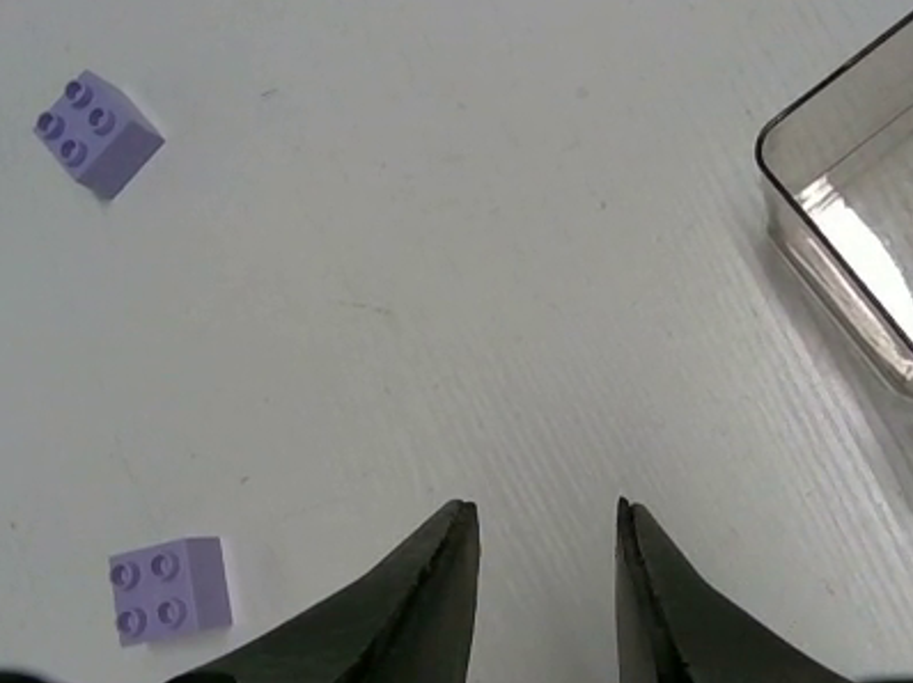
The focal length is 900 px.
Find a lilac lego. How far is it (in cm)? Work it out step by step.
Location: (95, 134)
Opposite edges: (64, 167), (130, 100)
Apparent span = √((130 - 64)² + (167 - 100)²) = 94 px
True span ≈ 3.5 cm
Distance from the camera = focal length × true span / apparent span = 900 × 3.5 / 94 = 33.5 cm
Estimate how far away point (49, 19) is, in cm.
36.4
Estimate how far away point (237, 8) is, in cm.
34.3
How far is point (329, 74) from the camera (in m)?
0.330
